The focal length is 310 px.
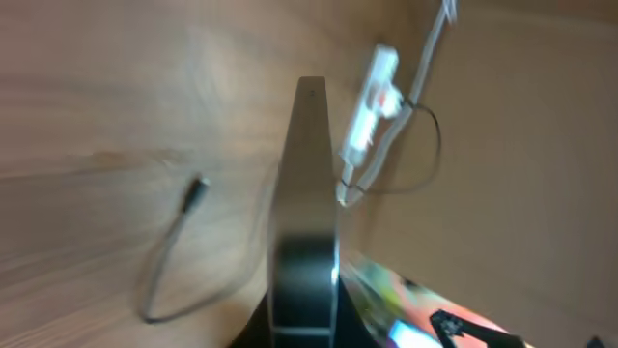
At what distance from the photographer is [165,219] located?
0.288m

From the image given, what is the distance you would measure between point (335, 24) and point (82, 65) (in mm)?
293

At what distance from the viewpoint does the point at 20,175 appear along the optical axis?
18.4cm

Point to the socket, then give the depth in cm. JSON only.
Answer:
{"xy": [374, 101], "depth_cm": 53.3}

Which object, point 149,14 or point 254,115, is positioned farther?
point 254,115

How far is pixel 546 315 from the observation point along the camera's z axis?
78.3 centimetres

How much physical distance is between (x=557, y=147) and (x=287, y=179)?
88.3 centimetres

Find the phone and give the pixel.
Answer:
[406,334]

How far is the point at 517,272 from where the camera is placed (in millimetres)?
804

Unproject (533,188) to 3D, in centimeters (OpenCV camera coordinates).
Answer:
(55.0, 3.4, 76.1)

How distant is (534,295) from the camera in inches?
31.11

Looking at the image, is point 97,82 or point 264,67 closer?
point 97,82

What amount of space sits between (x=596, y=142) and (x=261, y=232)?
765mm

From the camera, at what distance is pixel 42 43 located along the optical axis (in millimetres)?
170

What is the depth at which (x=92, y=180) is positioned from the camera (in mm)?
219

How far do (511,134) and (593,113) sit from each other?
0.517 feet

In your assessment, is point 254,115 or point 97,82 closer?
point 97,82

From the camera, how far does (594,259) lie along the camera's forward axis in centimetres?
71.8

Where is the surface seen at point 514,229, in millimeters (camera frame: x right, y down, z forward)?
(525, 139, 795)
